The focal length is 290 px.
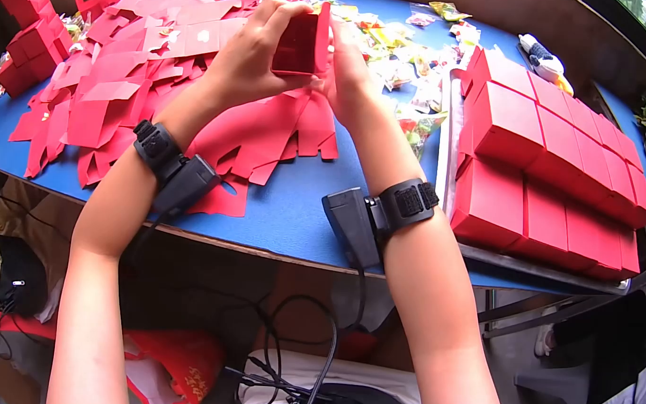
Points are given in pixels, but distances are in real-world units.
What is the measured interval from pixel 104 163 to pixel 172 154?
0.13 metres

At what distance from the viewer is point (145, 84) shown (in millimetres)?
306

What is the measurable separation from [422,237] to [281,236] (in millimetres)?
133

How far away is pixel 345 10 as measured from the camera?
45.5 cm

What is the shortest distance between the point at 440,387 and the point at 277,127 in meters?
0.31

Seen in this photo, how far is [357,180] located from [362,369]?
1.234ft

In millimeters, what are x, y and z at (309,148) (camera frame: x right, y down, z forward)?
(-15, -60, 325)

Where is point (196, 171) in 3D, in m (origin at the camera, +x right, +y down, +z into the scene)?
(-0.119, -0.028, 0.257)

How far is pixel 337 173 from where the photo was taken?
0.32m

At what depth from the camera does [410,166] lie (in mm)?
242

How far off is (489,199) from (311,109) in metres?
0.23

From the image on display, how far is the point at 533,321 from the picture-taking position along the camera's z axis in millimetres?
987

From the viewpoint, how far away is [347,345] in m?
0.56

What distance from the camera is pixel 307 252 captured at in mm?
277

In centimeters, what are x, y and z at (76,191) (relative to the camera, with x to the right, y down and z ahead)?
(-32.2, -0.9, 28.2)

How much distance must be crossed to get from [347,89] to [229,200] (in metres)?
0.16

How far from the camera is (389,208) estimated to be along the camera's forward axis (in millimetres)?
242

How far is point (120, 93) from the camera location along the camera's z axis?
0.970ft
